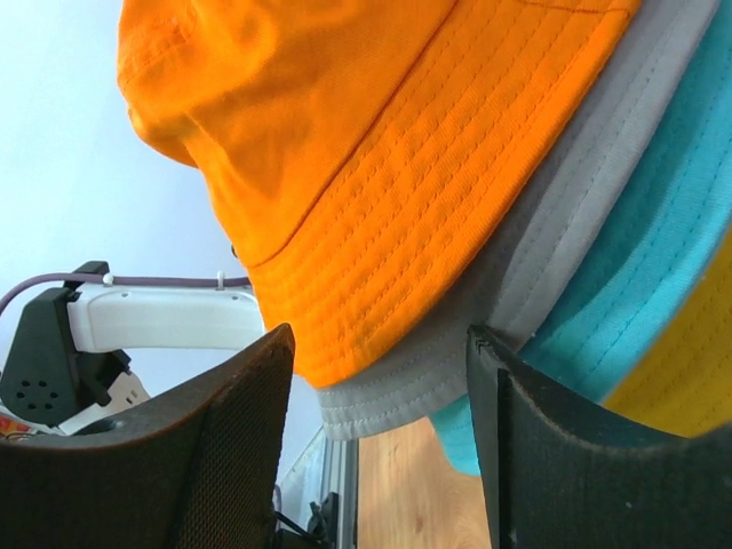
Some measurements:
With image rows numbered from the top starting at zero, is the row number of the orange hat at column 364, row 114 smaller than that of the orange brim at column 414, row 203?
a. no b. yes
b
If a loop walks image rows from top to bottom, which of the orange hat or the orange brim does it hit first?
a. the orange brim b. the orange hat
b
